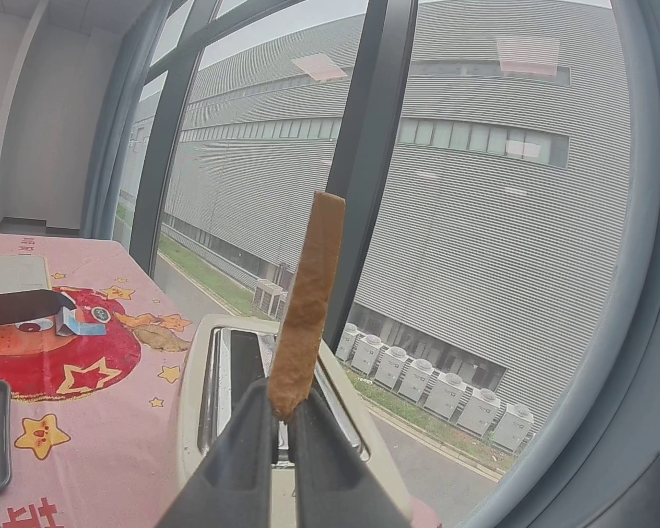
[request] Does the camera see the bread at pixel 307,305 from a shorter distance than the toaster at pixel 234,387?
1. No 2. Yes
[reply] 2.
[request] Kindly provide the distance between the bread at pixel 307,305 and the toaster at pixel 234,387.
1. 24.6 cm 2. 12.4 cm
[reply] 2.
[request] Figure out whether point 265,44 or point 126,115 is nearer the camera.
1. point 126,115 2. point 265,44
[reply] 2.
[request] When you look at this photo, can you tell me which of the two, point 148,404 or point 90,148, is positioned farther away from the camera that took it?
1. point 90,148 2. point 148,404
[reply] 1.
